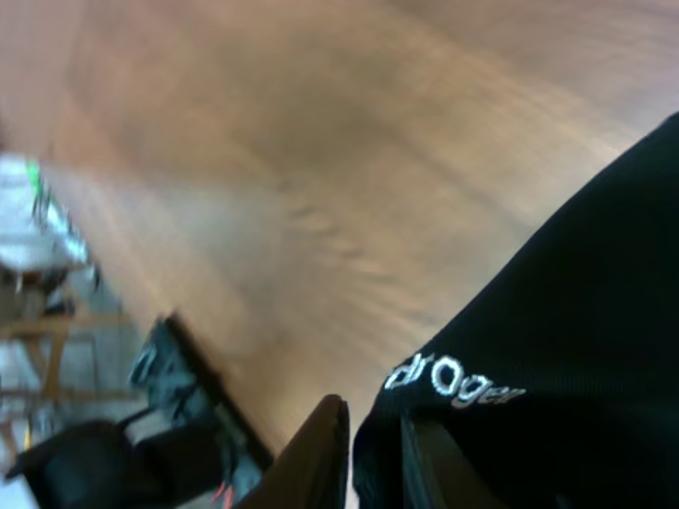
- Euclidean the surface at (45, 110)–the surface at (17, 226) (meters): 1.746
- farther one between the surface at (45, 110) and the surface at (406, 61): surface at (45, 110)
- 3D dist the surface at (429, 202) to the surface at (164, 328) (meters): 0.315
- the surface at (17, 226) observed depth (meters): 2.130
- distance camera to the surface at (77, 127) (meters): 0.642
